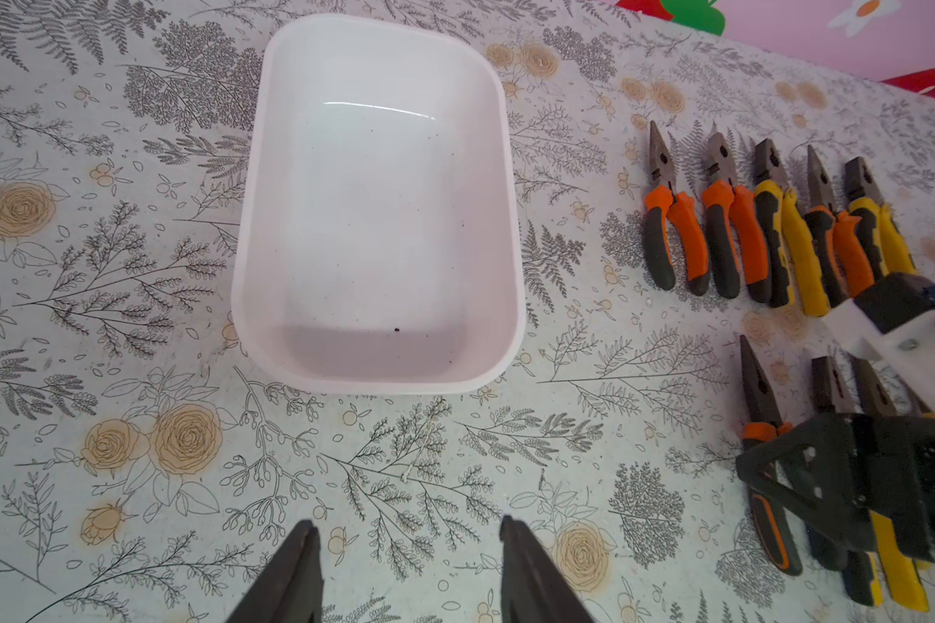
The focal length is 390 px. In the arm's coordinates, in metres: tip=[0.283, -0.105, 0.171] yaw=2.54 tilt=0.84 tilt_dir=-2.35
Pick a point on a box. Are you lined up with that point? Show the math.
Box: pixel (372, 353)
Where the gripper would land if lowered straight down: (373, 494)
Error right in the picture ≈ -0.005 m
Error up in the picture ≈ 0.079 m
Picture right, in the arm's axes = (cos(yaw), sin(yaw)) = (cos(2.54), sin(2.54)) = (-0.824, 0.566)
Picture up, in the arm's axes = (-sin(yaw), cos(yaw)) = (-0.566, -0.824)
Move = error right * picture right + error up * picture up = -0.005 * (-0.824, 0.566) + 0.079 * (-0.566, -0.824) = (-0.041, -0.068) m
Target = tip + move = (0.283, -0.105) + (-0.041, -0.068) = (0.242, -0.173) m
Distance to move = sqrt((-0.041)^2 + (-0.068)^2) = 0.079 m
Lined up (within 0.02 m)? 0.079 >= 0.02, so no
